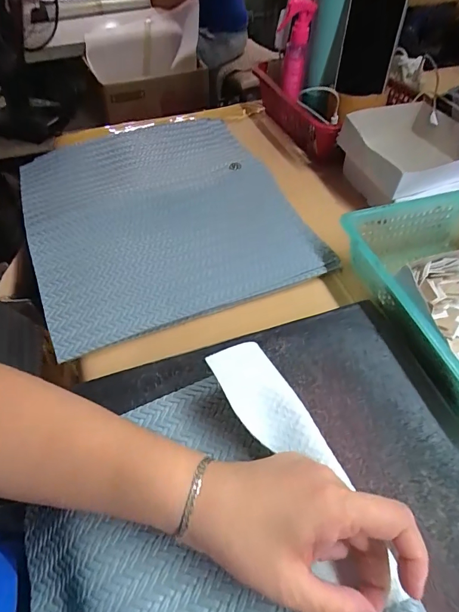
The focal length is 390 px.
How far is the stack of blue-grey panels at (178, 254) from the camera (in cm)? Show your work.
Opposite edges: (54, 350), (336, 254)
Real span ≈ 38.9 cm
Span in the image = √((336 − 54)² + (350 − 254)²) = 298 px
Distance from the camera = focal length × real span / span in the image = 390 × 38.9 / 298 = 50.9 cm
